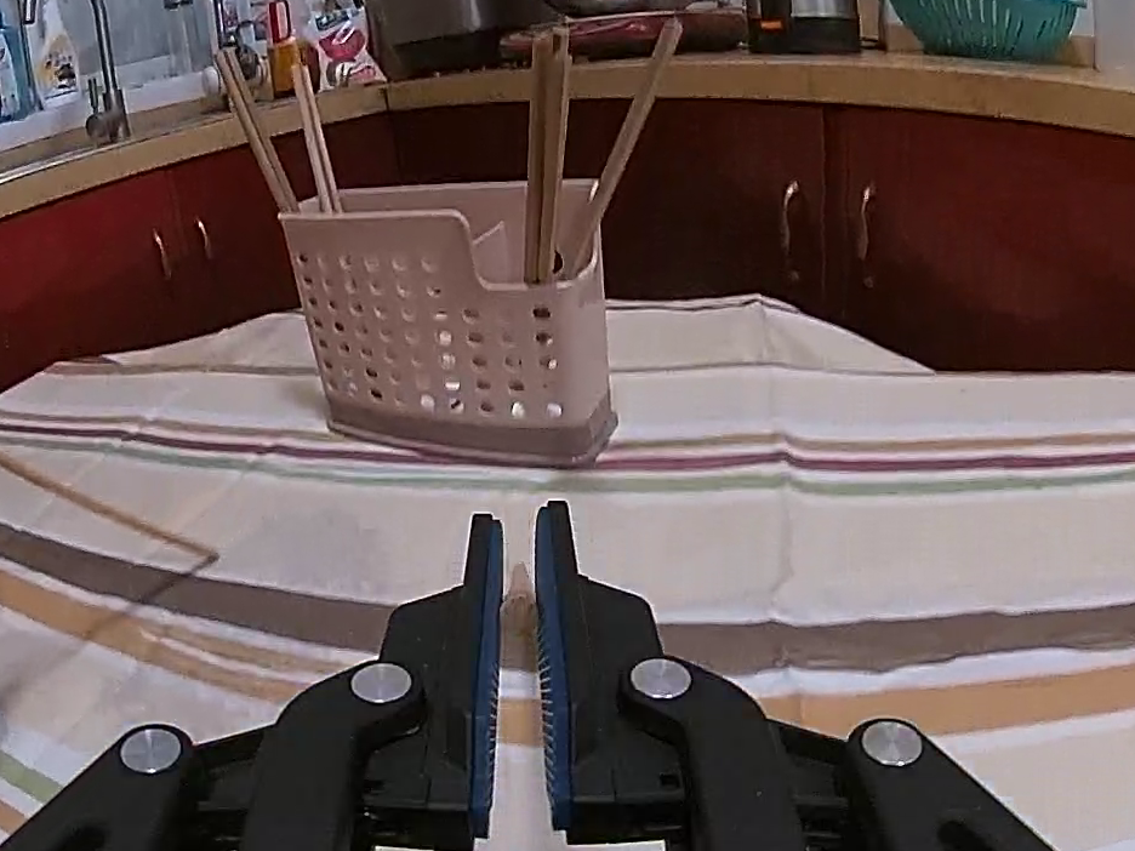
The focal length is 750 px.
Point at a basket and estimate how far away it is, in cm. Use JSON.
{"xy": [438, 353], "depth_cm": 41.2}
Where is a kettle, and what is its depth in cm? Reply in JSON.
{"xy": [802, 3], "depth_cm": 76.9}
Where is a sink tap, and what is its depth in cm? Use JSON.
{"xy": [108, 124], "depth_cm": 119.5}
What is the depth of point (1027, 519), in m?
0.300
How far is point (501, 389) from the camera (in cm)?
40.7
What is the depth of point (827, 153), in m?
0.667
